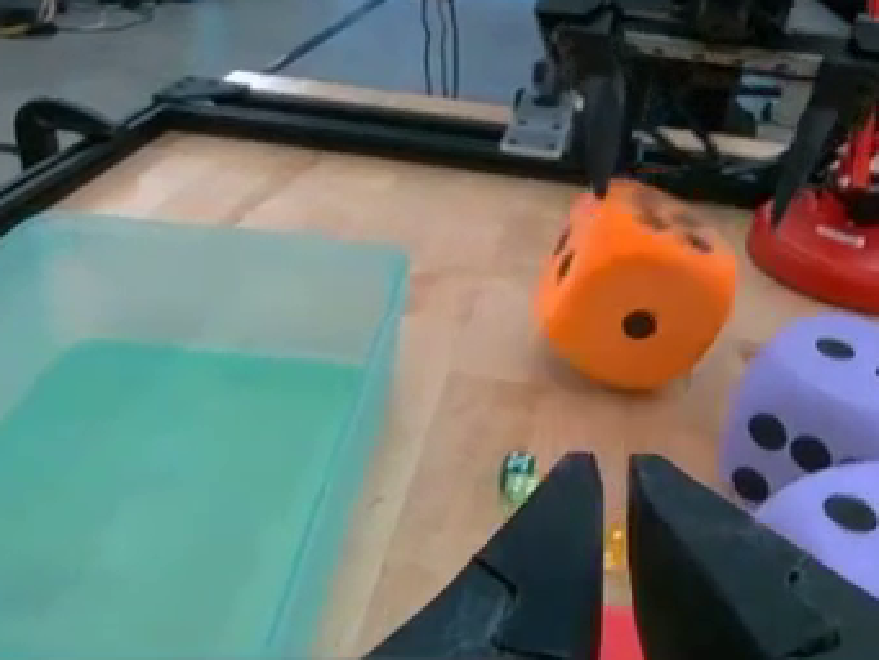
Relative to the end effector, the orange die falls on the right.
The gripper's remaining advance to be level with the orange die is 29 centimetres.
